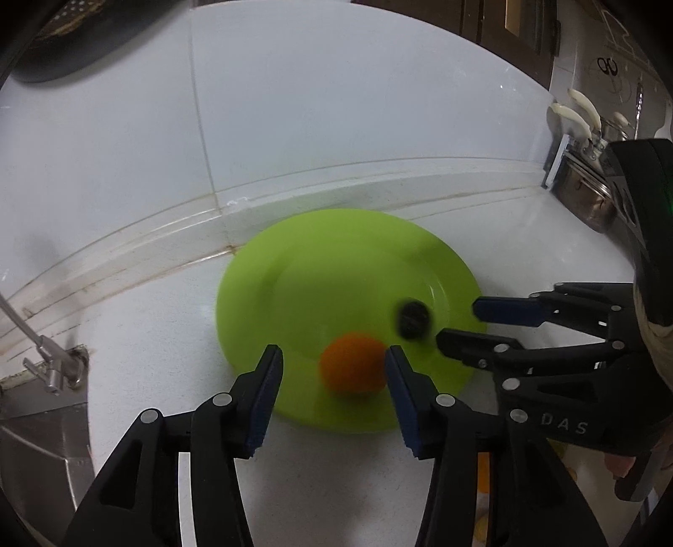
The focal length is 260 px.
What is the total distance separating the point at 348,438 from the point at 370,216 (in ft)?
0.69

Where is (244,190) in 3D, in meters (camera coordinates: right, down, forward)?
(-0.087, -0.093, 0.230)

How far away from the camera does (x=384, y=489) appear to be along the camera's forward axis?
11.9cm

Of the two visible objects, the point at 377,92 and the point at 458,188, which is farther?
the point at 458,188

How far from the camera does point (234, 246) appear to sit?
252 millimetres

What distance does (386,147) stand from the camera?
26.3 cm

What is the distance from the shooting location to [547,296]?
0.393 ft

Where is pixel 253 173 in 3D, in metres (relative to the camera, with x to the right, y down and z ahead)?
(-0.076, -0.107, 0.222)

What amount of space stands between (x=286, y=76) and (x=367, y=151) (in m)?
0.12

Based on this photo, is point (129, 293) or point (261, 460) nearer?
point (261, 460)

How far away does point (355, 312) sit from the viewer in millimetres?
201

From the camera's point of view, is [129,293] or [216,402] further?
[129,293]

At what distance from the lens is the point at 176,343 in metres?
0.18

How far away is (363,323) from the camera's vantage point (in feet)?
0.64

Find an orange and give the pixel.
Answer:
(353, 364)

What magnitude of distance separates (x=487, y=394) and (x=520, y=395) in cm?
11.4

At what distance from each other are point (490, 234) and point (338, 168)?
215mm

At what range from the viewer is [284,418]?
15.0 centimetres
